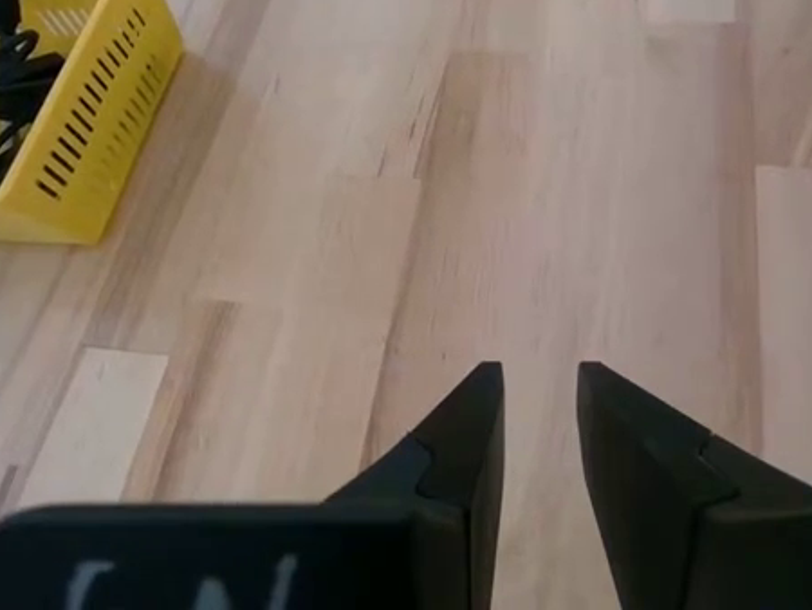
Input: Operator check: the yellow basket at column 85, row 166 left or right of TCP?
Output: Left.
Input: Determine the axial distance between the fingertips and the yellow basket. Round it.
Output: ~16 cm.
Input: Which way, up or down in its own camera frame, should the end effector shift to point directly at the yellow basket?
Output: Up.
